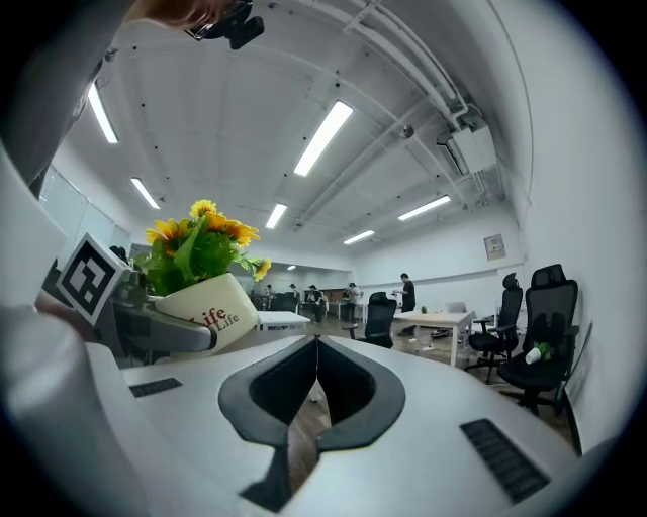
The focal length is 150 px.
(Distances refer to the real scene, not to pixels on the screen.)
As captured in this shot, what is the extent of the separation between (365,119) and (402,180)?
5.535ft

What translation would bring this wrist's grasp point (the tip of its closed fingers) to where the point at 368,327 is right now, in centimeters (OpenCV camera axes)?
(67.7, 95.1, 199.3)

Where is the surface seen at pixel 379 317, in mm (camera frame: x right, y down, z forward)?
(784, 804, 1977)

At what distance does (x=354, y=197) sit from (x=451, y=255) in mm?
3275

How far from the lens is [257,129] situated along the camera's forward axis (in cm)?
203.1

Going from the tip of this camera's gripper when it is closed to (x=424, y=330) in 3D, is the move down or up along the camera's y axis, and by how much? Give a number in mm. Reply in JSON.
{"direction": "down", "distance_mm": 1992}

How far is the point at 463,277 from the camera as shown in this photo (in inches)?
132.96

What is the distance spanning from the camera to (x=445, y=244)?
3823 millimetres

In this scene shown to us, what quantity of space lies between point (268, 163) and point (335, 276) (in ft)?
16.46

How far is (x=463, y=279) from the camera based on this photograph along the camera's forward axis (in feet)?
11.07

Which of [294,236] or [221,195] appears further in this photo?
[294,236]

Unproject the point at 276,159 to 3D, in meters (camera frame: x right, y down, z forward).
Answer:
(-0.944, -2.049, 2.701)

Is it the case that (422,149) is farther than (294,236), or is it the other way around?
(294,236)

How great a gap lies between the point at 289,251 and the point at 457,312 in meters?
4.88

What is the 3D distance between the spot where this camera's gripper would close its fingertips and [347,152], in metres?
3.25

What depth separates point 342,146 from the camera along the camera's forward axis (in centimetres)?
242.6

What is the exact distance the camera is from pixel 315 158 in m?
1.88

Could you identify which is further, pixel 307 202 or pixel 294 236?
pixel 294 236

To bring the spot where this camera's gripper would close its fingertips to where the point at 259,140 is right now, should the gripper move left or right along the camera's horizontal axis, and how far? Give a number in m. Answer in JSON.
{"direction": "left", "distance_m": 1.157}

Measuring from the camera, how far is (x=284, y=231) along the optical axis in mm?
5319

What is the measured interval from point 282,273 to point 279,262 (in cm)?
149.7

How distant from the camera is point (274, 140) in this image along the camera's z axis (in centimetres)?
229.4

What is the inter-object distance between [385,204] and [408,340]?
3652 mm

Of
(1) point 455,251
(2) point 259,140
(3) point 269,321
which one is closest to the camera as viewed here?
(3) point 269,321

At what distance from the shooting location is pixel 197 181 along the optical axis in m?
2.95

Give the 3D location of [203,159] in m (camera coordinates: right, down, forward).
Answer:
(-2.514, -2.129, 2.381)

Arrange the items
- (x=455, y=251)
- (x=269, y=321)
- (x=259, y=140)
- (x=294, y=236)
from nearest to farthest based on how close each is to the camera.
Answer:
1. (x=269, y=321)
2. (x=259, y=140)
3. (x=455, y=251)
4. (x=294, y=236)
